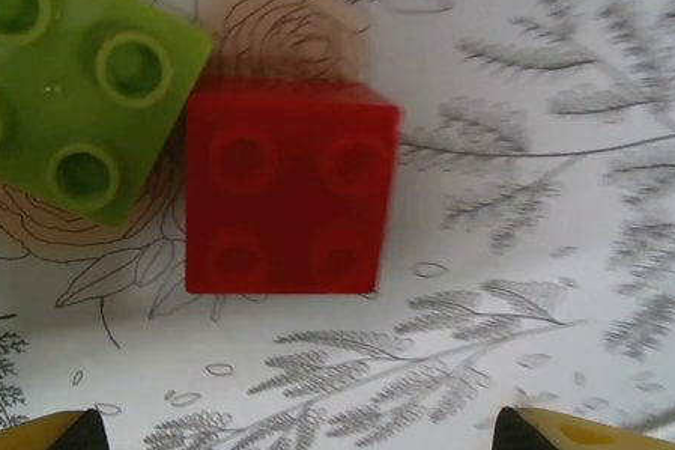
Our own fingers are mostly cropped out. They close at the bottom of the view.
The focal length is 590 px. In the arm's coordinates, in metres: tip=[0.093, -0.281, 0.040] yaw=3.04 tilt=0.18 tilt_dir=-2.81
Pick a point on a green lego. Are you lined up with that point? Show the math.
Green lego: pixel (59, 79)
Where the gripper would land: (275, 338)
Offset right in the picture ≈ -0.031 m
Offset up in the picture ≈ 0.056 m
Picture right, in the arm's axes = (cos(yaw), sin(yaw)) = (cos(3.04), sin(3.04)) = (-0.995, 0.101)
Picture up, in the arm's axes = (-sin(yaw), cos(yaw)) = (-0.101, -0.995)
Move = offset right × picture right + offset up × picture up = -0.031 × (-0.995, 0.101) + 0.056 × (-0.101, -0.995) = (0.025, -0.059) m
Target = tip + move = (0.093, -0.281) + (0.025, -0.059) = (0.118, -0.340) m
Length of the move = √(0.025² + (-0.059)²) = 0.064 m
Lined up (within 0.02 m)? 0.064 ≥ 0.02, so no
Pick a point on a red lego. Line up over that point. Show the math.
Red lego: pixel (289, 157)
Where the gripper would land: (275, 338)
Offset right in the picture ≈ 0.000 m
Offset up in the picture ≈ 0.044 m
Picture right, in the arm's axes = (cos(yaw), sin(yaw)) = (cos(3.04), sin(3.04)) = (-0.995, 0.101)
Picture up, in the arm's axes = (-sin(yaw), cos(yaw)) = (-0.101, -0.995)
Move = offset right × picture right + offset up × picture up = 0.000 × (-0.995, 0.101) + 0.044 × (-0.101, -0.995) = (-0.004, -0.044) m
Target = tip + move = (0.093, -0.281) + (-0.004, -0.044) = (0.089, -0.325) m
Length of the move = √((-0.004)² + (-0.044)²) = 0.044 m
Lined up before moving (within 0.02 m)? 0.044 ≥ 0.02, so no
